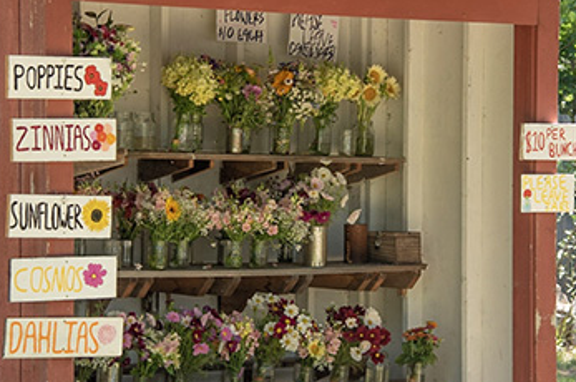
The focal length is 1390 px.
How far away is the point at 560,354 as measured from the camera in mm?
10215

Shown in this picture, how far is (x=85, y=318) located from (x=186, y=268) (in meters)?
1.18

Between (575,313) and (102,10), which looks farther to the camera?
(575,313)

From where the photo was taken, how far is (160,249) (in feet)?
20.2

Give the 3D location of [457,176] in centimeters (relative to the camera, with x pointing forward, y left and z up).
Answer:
(673, -82, 7)

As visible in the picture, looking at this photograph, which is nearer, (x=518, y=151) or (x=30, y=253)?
(x=30, y=253)

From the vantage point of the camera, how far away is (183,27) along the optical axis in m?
6.65

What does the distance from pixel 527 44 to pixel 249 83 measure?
1285 millimetres

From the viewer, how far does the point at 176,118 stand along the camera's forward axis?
644 cm

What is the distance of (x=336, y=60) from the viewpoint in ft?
23.0

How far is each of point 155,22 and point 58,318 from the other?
6.63 feet

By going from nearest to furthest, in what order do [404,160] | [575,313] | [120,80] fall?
[120,80]
[404,160]
[575,313]

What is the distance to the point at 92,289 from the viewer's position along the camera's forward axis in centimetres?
502

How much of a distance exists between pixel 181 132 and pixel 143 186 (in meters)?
0.39

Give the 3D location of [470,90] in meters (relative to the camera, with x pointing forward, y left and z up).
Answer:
(6.55, -0.86, 0.47)

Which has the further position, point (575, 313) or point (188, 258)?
point (575, 313)

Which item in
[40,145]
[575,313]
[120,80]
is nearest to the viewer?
[40,145]

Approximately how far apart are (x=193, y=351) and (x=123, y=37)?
1386mm

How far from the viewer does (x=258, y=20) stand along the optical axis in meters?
6.80

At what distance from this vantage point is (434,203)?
6879 millimetres

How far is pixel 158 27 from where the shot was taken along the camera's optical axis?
21.6 ft

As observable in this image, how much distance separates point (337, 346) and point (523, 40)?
161 centimetres

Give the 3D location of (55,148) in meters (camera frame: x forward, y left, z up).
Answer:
(4.96, 0.83, 0.15)
